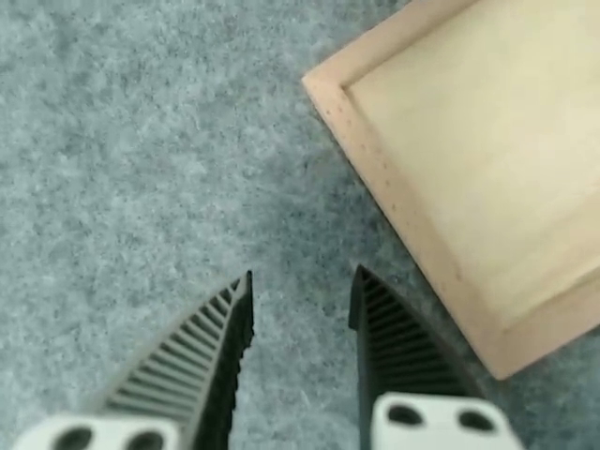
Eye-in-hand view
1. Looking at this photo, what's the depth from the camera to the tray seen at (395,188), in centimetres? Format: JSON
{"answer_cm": 14.5}
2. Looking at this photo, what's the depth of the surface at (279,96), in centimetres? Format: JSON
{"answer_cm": 15.4}
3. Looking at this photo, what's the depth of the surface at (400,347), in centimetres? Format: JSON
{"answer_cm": 9.1}
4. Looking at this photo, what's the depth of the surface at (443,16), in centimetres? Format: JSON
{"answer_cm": 14.4}
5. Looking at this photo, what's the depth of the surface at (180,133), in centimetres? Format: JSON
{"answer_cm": 15.7}
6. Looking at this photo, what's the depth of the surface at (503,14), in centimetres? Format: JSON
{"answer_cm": 14.4}
